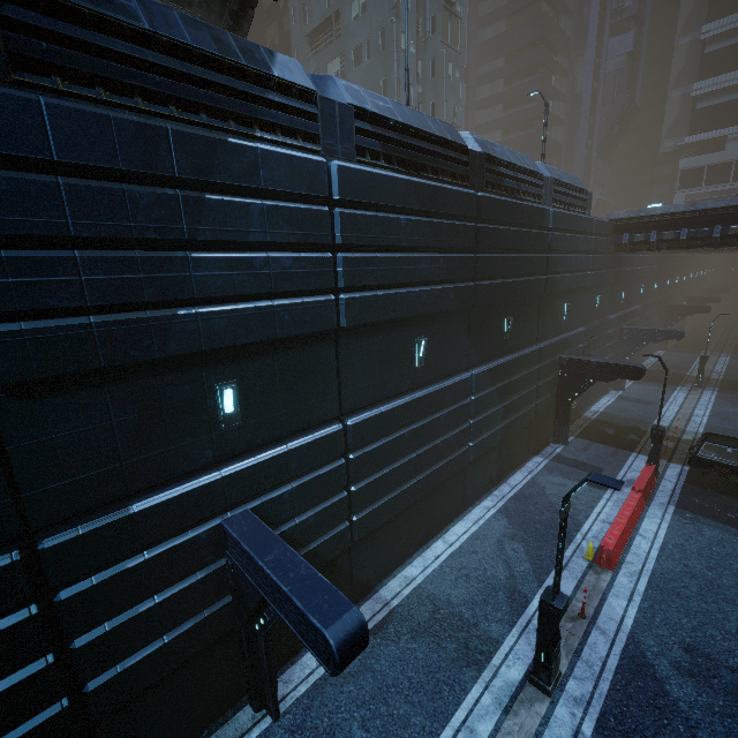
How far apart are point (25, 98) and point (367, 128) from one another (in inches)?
256

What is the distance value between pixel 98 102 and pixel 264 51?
144 inches

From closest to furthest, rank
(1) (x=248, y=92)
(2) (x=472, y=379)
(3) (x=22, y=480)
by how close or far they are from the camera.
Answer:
(3) (x=22, y=480), (1) (x=248, y=92), (2) (x=472, y=379)

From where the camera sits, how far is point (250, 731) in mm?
8047

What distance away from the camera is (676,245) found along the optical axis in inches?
814

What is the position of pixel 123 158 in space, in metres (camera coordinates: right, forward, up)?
(-3.56, 5.36, 3.06)

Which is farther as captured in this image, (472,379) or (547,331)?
(547,331)

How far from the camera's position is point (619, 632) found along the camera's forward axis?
9.87 meters

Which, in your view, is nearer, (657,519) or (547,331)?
(657,519)

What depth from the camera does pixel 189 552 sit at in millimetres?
6969

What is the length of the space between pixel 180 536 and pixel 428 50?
38585 millimetres

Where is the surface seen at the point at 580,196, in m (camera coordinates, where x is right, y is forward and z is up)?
(10.91, 19.03, 8.89)

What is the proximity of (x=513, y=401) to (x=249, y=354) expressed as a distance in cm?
1244

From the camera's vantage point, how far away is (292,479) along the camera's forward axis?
859 cm

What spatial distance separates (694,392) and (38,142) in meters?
36.5

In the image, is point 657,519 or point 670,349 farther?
point 670,349

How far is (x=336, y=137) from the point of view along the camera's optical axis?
27.2ft

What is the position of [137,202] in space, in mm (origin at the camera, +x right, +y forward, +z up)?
(-3483, 5559, 2510)

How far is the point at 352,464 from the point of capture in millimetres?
9703

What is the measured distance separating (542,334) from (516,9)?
1953 inches

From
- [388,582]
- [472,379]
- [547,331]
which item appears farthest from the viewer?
[547,331]

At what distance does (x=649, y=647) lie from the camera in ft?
31.0

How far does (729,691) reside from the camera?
27.6 feet
